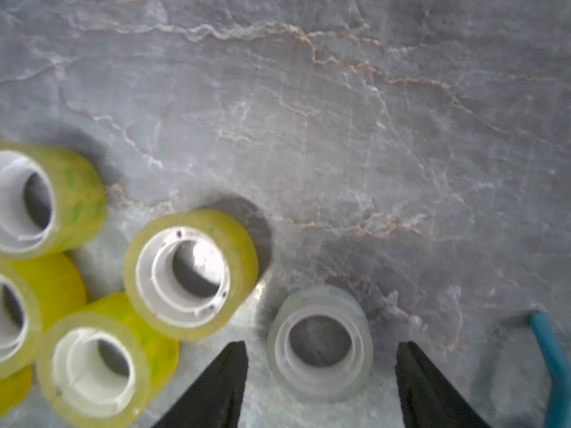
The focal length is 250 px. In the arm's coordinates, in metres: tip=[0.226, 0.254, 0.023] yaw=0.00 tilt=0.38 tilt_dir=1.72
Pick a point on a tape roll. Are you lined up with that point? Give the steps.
Tape roll: pixel (63, 227)
Going straight down, the gripper lands at: (321, 339)
Gap right in the picture ~ -0.100 m
Gap up in the picture ~ 0.046 m
Picture right, in the arm's axes = (cos(yaw), sin(yaw)) = (cos(0.00), sin(0.00)) = (1.000, 0.000)
Picture up, in the arm's axes = (-sin(yaw), cos(yaw)) = (0.000, 1.000)
Move = gap right * picture right + gap up * picture up = -0.100 * (1.000, 0.000) + 0.046 * (0.000, 1.000) = (-0.100, 0.046) m
Goal = tip + move = (0.226, 0.254) + (-0.100, 0.046) = (0.126, 0.300) m
Length of the move = sqrt((-0.100)**2 + 0.046**2) = 0.110 m
Lined up (within 0.02 m)? 0.110 >= 0.02, so no
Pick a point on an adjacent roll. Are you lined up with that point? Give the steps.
Adjacent roll: pixel (98, 390)
Going straight down, the gripper lands at: (321, 339)
Gap right in the picture ~ -0.093 m
Gap up in the picture ~ -0.018 m
Picture right, in the arm's axes = (cos(yaw), sin(yaw)) = (cos(0.00), sin(0.00)) = (1.000, 0.000)
Picture up, in the arm's axes = (-sin(yaw), cos(yaw)) = (0.000, 1.000)
Move = gap right * picture right + gap up * picture up = -0.093 * (1.000, 0.000) + (-0.018) * (0.000, 1.000) = (-0.093, -0.018) m
Goal = tip + move = (0.226, 0.254) + (-0.093, -0.018) = (0.133, 0.236) m
Length of the move = sqrt((-0.093)**2 + (-0.018)**2) = 0.095 m
Lined up (within 0.02 m)? 0.095 >= 0.02, so no
